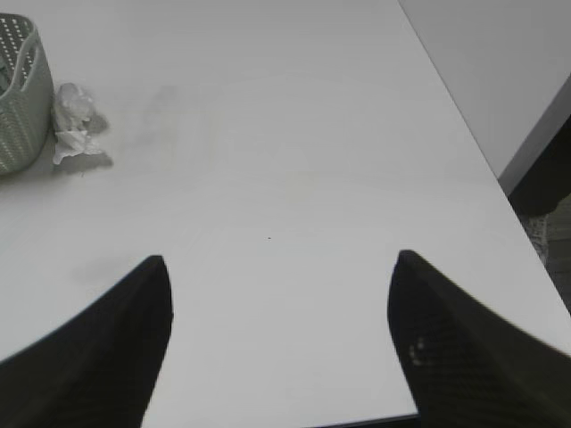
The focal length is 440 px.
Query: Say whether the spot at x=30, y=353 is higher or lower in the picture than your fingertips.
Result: Lower.
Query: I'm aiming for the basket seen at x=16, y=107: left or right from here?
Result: Left.
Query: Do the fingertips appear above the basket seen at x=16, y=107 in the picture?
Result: No.
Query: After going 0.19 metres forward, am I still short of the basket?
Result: Yes.
